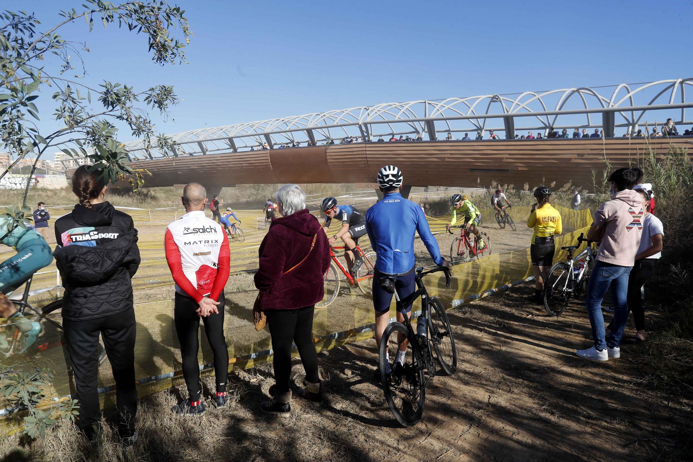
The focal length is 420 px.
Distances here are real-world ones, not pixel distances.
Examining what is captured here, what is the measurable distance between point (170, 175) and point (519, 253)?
3633cm

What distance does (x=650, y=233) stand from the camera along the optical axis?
477 cm

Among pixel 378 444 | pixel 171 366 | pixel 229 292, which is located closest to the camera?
pixel 378 444

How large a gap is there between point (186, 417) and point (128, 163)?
84.8 inches

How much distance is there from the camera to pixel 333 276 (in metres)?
7.07

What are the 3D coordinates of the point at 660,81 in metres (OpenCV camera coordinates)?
(11.78, -5.61, 15.62)

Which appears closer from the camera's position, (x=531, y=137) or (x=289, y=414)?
(x=289, y=414)

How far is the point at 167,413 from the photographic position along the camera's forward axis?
11.7 ft

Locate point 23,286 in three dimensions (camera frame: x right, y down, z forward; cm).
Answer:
(-711, 123, 915)

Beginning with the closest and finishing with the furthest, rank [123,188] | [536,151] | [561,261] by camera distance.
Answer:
[561,261] < [536,151] < [123,188]

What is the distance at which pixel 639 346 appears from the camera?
4.94 metres

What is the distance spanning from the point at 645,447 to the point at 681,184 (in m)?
7.57

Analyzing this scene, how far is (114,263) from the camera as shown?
2.85 m

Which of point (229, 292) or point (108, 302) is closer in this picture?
point (108, 302)

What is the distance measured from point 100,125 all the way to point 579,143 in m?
19.9

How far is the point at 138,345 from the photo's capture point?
12.5ft

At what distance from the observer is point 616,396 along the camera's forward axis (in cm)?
392

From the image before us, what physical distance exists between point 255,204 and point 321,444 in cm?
4258

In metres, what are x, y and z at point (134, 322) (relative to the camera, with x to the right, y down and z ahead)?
(-1.59, 0.69, 3.12)

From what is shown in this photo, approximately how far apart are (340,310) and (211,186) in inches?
1350

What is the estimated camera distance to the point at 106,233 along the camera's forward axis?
288 cm

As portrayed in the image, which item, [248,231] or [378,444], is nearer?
[378,444]

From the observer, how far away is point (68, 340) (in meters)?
2.90
